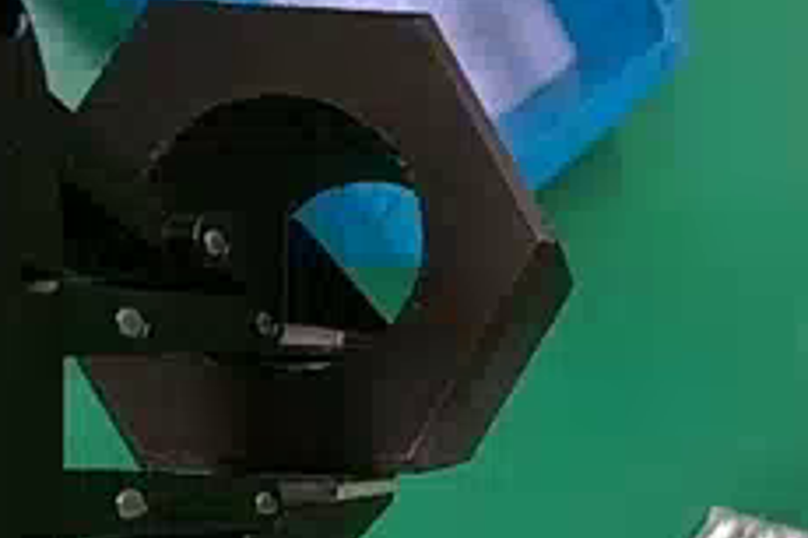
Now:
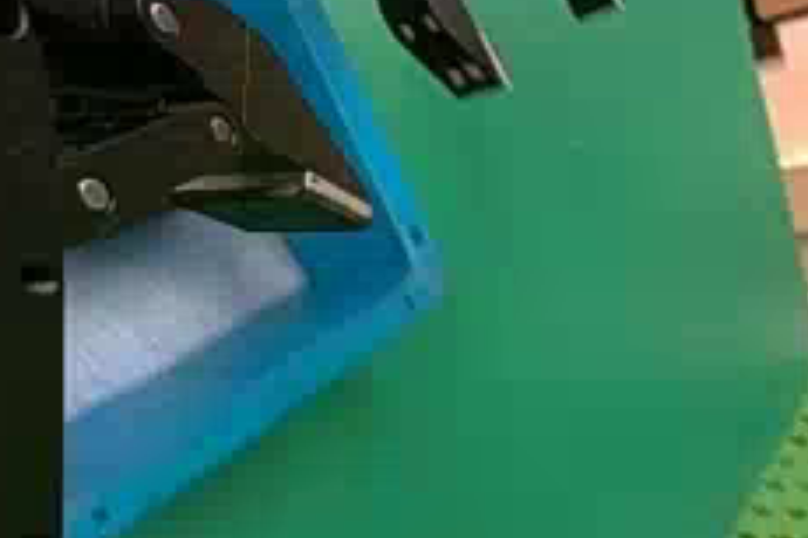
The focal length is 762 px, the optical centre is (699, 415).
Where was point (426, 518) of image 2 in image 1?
[680, 285]
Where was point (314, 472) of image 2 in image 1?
[590, 237]
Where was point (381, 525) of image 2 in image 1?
[643, 288]
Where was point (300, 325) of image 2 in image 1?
[580, 88]
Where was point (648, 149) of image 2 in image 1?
out of view
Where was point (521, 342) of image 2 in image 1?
[756, 124]
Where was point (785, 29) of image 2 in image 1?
out of view
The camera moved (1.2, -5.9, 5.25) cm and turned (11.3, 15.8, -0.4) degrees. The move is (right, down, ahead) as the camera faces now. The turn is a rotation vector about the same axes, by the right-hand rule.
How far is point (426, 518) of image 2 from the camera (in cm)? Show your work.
In image 1: (680, 285)
Lens distortion: small
Corrected for the turn = (680, 285) rotated by (-11.3, -15.8, 0.4) degrees = (464, 434)
Disparity in y = 434 - 518 = -84 px
Pixels from centre = 434 - 415 = 19 px
Depth = (focal length · move down - pixels from centre · move ahead) / disparity = (762 · (-5.9) - 19 · 5.25) / (-84) = (-4495.8 - 99.75) / (-84) = -4595.55 / (-84) = 54.7 cm
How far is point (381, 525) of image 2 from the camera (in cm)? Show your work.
In image 1: (643, 288)
Lens distortion: small
Corrected for the turn = (643, 288) rotated by (-11.3, -15.8, 0.4) degrees = (424, 436)
Disparity in y = 436 - 525 = -89 px
Pixels from centre = 436 - 415 = 21 px
Depth = (focal length · move down - pixels from centre · move ahead) / disparity = (762 · (-5.9) - 21 · 5.25) / (-89) = (-4495.8 - 110.25) / (-89) = -4606.05 / (-89) = 51.8 cm
